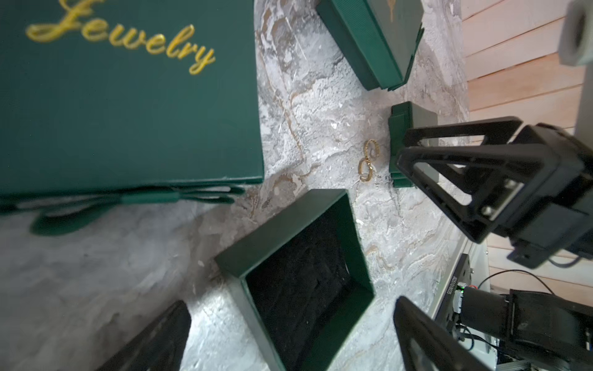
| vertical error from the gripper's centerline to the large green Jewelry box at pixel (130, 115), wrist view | Up by 3.1 inches |
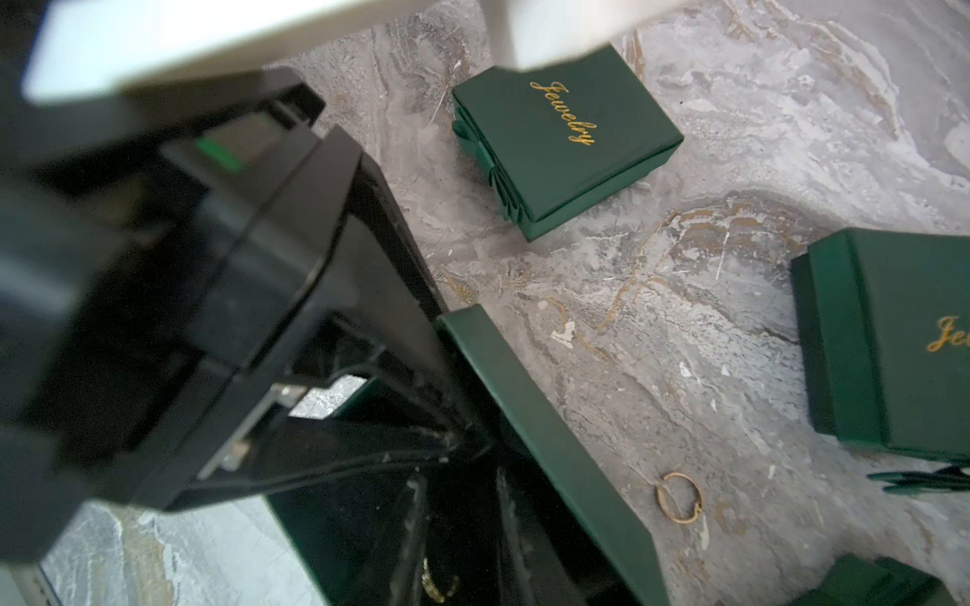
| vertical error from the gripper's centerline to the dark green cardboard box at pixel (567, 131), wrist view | Up by 3.2 inches |
